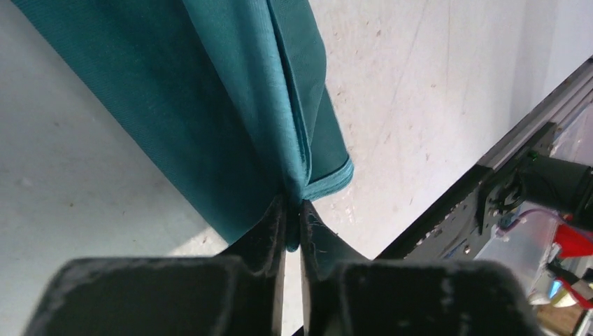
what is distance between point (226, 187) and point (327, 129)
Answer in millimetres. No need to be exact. Straight line: 63 millimetres.
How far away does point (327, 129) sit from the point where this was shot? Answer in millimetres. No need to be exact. I'd estimate 165 millimetres.
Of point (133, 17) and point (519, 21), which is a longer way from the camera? Point (519, 21) is the more distant one.
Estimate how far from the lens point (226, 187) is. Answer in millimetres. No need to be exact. That's 140 millimetres.
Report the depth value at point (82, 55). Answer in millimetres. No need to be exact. About 96 millimetres.
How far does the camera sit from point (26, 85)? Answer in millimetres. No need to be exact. Roughly 91 millimetres.
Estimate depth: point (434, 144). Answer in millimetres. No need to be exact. Close to 253 millimetres.
